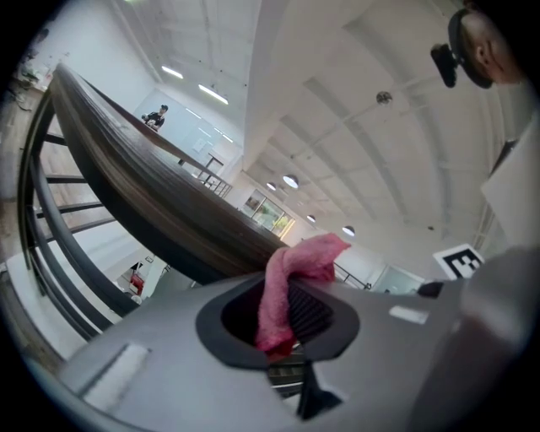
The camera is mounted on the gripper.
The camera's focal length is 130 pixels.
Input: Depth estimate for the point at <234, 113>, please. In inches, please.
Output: Maybe 154.4 in.
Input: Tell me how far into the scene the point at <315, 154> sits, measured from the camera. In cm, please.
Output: About 386.2 cm.
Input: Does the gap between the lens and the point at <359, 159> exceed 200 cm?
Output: yes
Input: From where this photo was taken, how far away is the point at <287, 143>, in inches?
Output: 173.1 in.
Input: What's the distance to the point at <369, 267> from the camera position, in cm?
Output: Depth: 416.2 cm.
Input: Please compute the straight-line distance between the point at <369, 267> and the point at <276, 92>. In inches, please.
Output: Straight line: 250.7 in.
